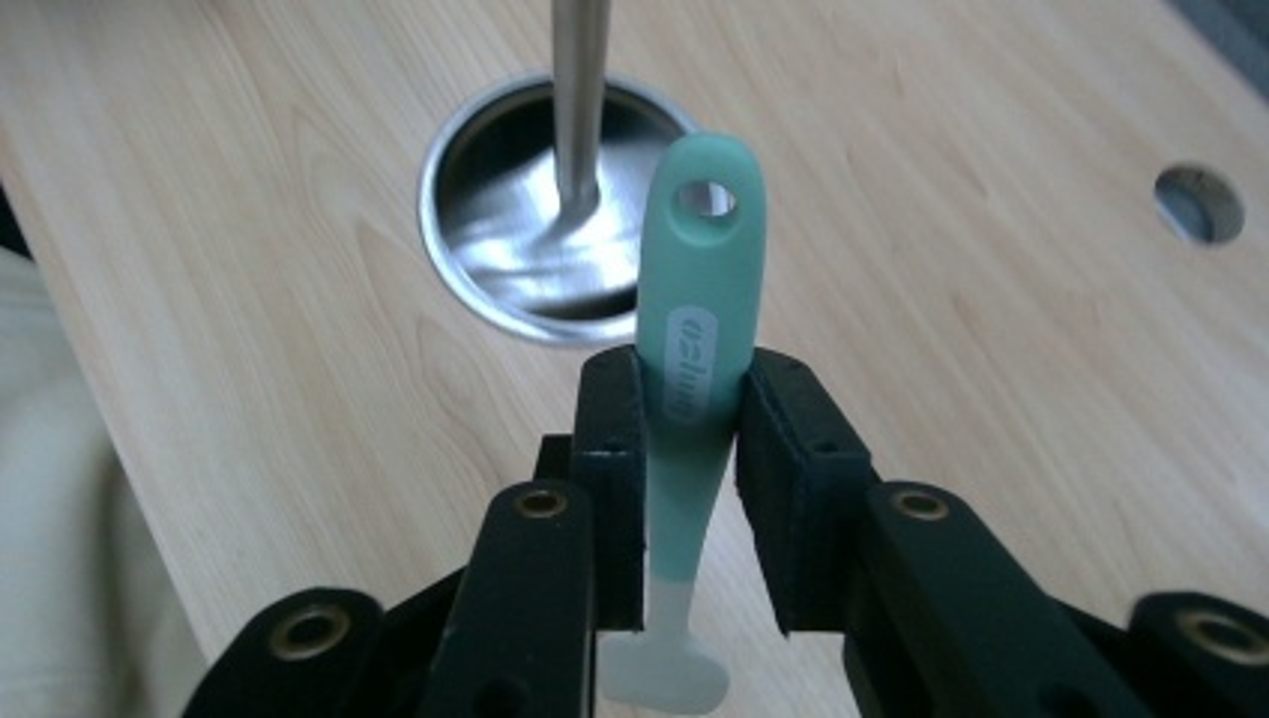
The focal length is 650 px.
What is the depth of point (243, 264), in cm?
28.9
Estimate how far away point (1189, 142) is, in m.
0.358
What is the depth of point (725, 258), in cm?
8.7
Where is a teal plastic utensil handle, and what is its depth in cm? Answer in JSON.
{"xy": [701, 255], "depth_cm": 8.7}
